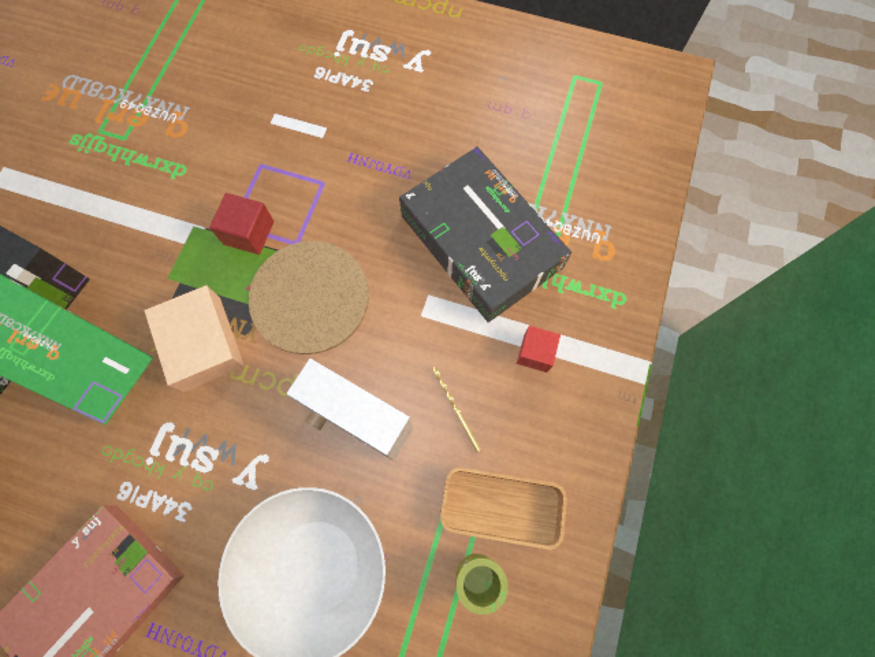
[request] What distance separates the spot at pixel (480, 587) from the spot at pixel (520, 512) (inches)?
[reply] Roughly 2 inches
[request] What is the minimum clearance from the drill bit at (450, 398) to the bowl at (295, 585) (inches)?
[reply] Roughly 4 inches
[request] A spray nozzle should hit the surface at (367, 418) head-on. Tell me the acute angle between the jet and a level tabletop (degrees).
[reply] Roughly 90°
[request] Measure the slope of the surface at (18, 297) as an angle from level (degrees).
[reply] Roughly 35°
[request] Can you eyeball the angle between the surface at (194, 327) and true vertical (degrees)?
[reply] Roughly 90°
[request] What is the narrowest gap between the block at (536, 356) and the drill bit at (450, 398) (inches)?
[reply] Roughly 2 inches
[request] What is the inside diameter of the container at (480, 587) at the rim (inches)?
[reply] Roughly 1 inch
